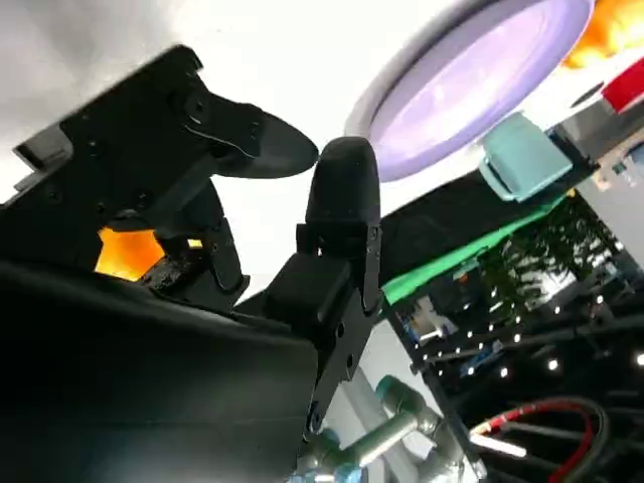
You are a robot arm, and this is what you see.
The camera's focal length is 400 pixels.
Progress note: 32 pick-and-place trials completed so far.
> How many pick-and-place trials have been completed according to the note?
The note says 32 trials have been completed.
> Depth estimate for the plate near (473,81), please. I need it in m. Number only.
0.34
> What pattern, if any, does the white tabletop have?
None, it's plain
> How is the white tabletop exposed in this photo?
Very bright and overexposed
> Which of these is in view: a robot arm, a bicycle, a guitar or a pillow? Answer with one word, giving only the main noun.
Arm
